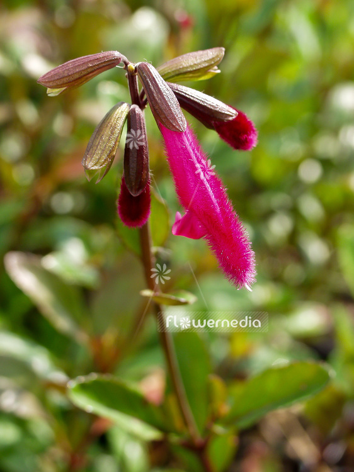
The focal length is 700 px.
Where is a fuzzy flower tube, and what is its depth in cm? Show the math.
Pixel: (207, 207)
Opposite edges: (160, 123), (247, 288)
Size in the image = sqrt((247 - 160)**2 + (288 - 123)**2) = 187 px
Physical size ~ 2.8 cm
Depth = focal length * physical size / size in the image = 700 * 2.8 / 187 = 10.5 cm
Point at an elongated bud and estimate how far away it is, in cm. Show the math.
Pixel: (136, 152)
Opposite edges: (136, 105), (136, 196)
Size in the image = 196 - 105 = 91 px
Physical size ~ 1.4 cm
Depth = focal length * physical size / size in the image = 700 * 1.4 / 91 = 10.8 cm
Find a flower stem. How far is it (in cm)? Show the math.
Pixel: (168, 342)
Opposite edges: (140, 228), (194, 443)
Size in the image = sqrt((194 - 140)**2 + (443 - 228)**2) = 222 px
Physical size ~ 4.2 cm
Depth = focal length * physical size / size in the image = 700 * 4.2 / 222 = 13.2 cm
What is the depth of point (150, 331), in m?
0.191
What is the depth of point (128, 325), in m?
0.183
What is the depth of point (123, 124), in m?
0.105
